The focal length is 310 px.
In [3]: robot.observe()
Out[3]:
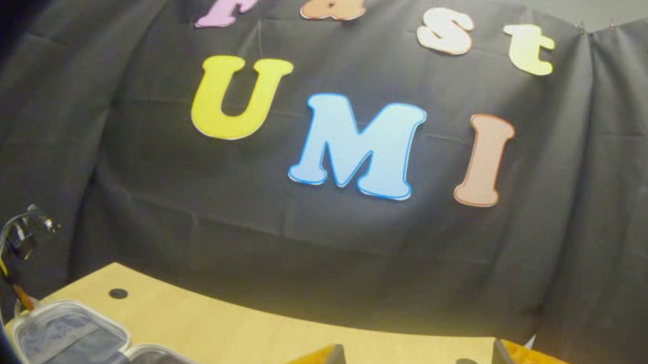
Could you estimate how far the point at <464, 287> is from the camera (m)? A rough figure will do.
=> Depth: 0.74 m.
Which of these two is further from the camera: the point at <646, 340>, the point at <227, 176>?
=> Probably the point at <227, 176>.
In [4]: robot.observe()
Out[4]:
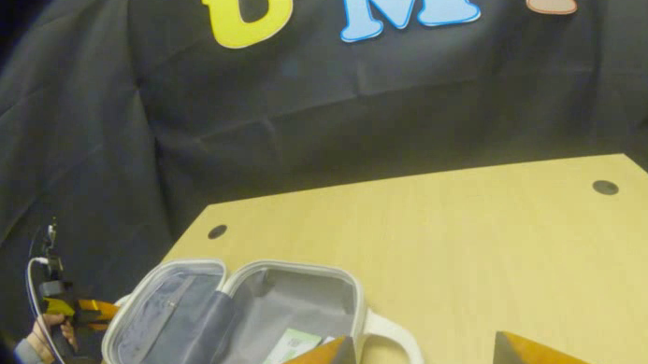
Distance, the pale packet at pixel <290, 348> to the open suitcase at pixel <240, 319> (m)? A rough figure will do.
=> I'd say 0.10 m.
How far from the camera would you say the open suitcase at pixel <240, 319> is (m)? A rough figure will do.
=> About 0.40 m.
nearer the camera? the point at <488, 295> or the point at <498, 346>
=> The point at <498, 346>, I think.
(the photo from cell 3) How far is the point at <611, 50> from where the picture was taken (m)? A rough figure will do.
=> It's roughly 0.61 m from the lens.
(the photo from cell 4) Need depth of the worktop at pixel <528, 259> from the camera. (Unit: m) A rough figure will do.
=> It's roughly 0.33 m from the lens.
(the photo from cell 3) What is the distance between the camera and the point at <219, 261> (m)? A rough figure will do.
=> It's 0.86 m away.
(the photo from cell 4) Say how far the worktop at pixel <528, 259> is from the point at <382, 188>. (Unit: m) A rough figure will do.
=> It's about 0.36 m.
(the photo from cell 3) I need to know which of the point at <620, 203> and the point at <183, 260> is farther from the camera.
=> The point at <183, 260>.
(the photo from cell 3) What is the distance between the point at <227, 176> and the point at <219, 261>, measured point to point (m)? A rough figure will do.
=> Straight line: 0.29 m.
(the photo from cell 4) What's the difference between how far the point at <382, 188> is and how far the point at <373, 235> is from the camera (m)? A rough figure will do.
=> About 0.13 m.
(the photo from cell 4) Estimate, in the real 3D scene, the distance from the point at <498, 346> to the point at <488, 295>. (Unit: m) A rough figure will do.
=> Looks like 0.24 m.
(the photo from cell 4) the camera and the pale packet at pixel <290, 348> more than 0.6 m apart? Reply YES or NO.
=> NO
